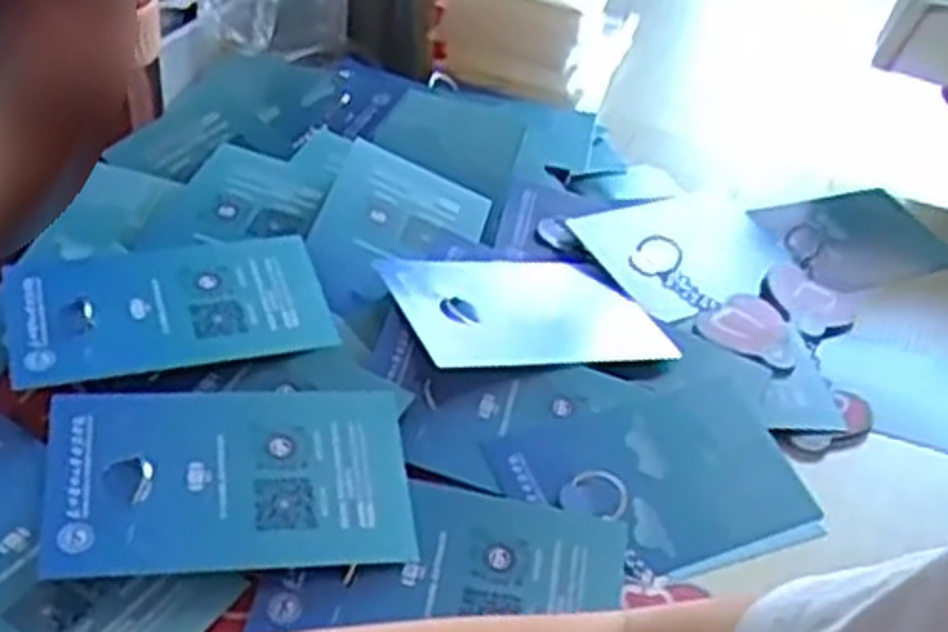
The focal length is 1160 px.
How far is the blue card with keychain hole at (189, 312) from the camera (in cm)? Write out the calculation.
Endpoints: (4, 337), (324, 295)
Actual span ≈ 14.5 cm
Span in the image = √((324 − 4)² + (337 − 295)²) = 323 px
Depth = focal length × actual span ÷ span in the image = 1160 × 14.5 ÷ 323 = 52.1 cm
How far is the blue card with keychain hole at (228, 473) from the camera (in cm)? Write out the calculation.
Endpoints: (44, 486), (405, 475)
Actual span ≈ 14.0 cm
Span in the image = √((405 − 44)² + (486 − 475)²) = 361 px
Depth = focal length × actual span ÷ span in the image = 1160 × 14.0 ÷ 361 = 45.0 cm
